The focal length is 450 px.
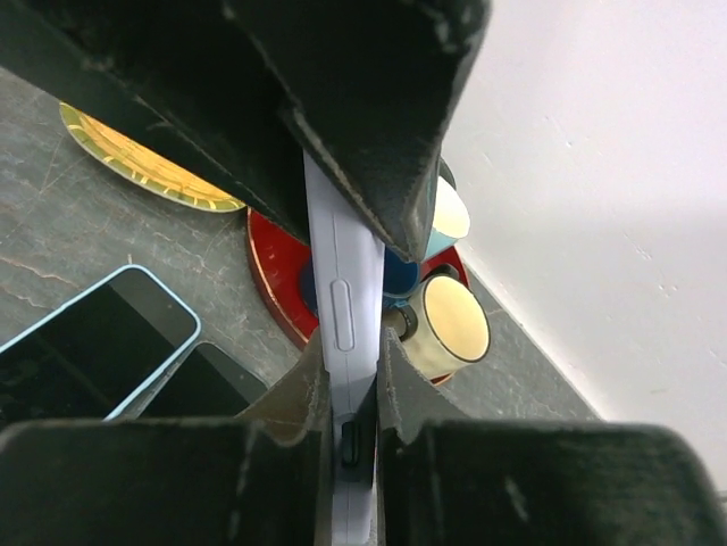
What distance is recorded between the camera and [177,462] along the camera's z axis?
0.104ft

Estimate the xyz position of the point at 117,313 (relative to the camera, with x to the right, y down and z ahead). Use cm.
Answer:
(-17.0, 2.7, 30.7)

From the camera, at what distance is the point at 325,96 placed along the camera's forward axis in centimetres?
4.6

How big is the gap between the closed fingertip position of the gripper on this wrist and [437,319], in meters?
0.257

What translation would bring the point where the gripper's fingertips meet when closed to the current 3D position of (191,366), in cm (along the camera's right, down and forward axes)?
(-12.2, 4.7, 17.2)

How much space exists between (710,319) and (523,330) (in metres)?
0.230

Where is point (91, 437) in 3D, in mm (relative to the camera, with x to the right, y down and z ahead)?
(-20, 12, 33)

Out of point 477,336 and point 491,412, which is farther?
point 491,412

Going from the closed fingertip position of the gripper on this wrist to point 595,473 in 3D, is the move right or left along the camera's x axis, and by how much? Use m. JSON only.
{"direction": "right", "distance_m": 0.019}

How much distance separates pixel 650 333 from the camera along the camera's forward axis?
1.983 ft

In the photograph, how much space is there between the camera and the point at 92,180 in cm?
35.4

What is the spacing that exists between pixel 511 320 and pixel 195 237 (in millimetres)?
456

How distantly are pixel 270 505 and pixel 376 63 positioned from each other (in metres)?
0.040

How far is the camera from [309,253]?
1.487 feet

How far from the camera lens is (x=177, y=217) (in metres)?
0.386

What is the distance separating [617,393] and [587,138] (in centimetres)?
39.1

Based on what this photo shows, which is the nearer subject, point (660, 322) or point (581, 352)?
point (660, 322)

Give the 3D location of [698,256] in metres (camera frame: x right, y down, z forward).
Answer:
(0.409, -0.021, 0.533)

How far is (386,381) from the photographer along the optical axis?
0.095 metres

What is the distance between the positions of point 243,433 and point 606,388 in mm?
765

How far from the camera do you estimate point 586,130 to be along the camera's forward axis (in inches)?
20.50

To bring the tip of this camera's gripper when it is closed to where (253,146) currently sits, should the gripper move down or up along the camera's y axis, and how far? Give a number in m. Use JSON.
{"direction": "up", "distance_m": 0.041}

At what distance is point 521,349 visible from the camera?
0.622m

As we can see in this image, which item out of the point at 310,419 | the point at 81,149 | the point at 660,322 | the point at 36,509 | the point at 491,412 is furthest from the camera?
the point at 660,322

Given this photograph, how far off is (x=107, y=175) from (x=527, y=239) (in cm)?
50.9

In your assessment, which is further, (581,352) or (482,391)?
(581,352)

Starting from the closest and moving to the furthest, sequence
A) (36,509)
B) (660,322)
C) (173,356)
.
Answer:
(36,509), (173,356), (660,322)
